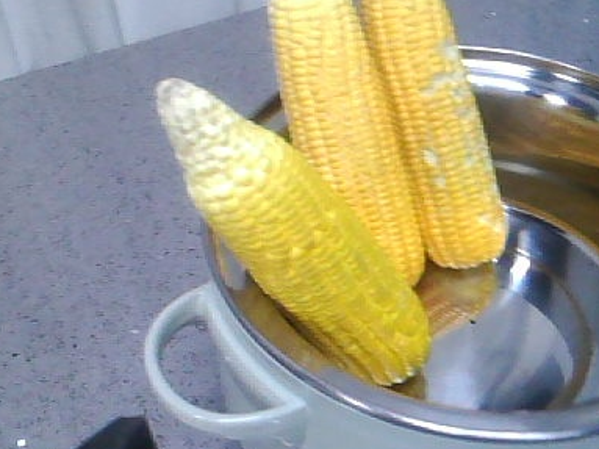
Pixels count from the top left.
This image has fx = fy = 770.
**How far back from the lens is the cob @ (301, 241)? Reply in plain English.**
Seen from the camera, the cob @ (301, 241) lies at a depth of 0.275 metres.

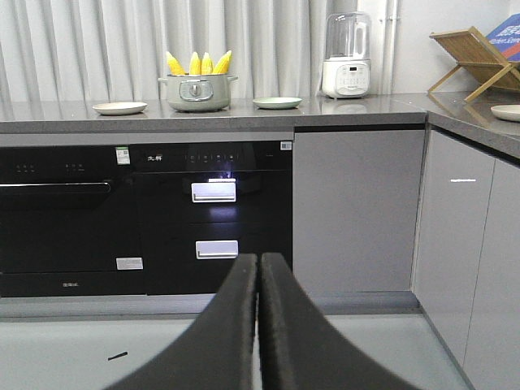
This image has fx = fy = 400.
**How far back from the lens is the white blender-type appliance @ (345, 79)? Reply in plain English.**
Seen from the camera, the white blender-type appliance @ (345, 79) lies at a depth of 1.759 metres.

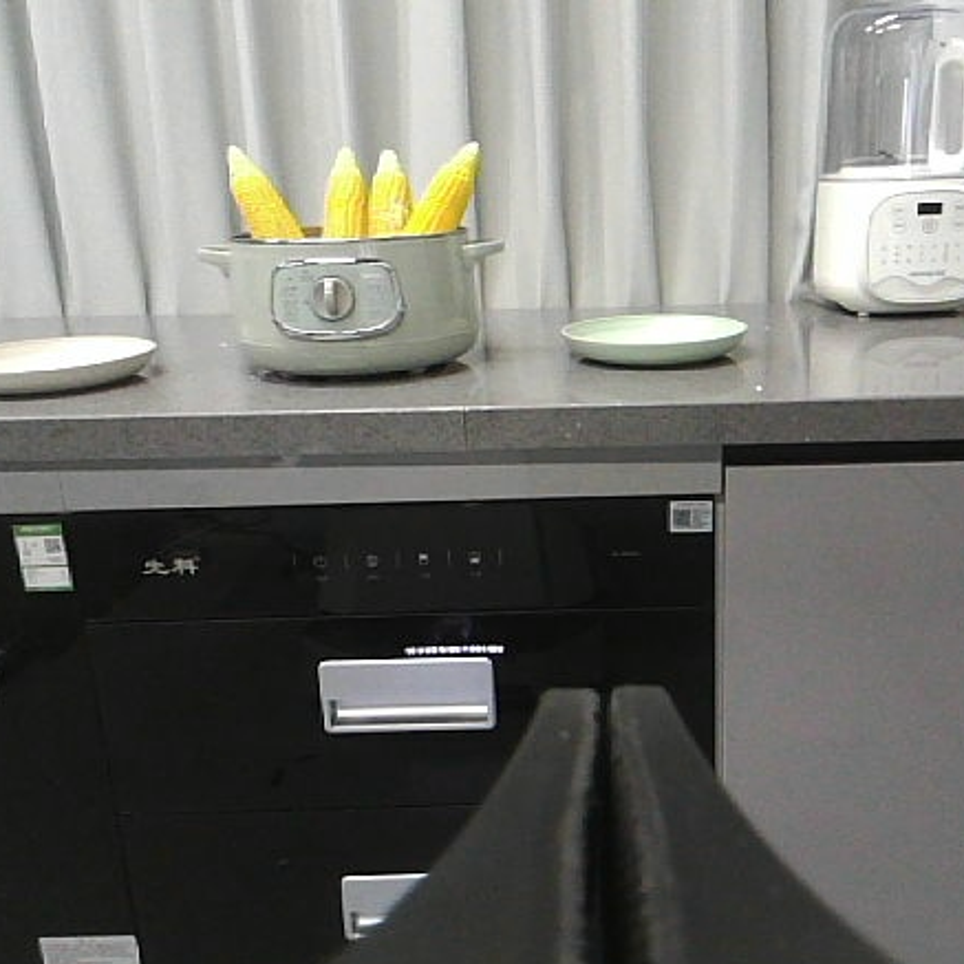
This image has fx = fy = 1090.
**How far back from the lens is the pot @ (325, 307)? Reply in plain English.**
Seen from the camera, the pot @ (325, 307) lies at a depth of 1.062 metres.

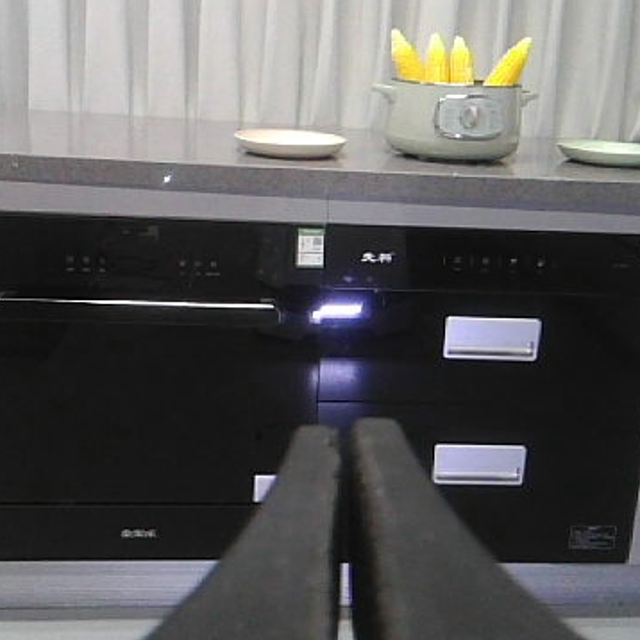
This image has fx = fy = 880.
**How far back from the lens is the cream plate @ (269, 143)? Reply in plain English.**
Seen from the camera, the cream plate @ (269, 143) lies at a depth of 1.454 metres.

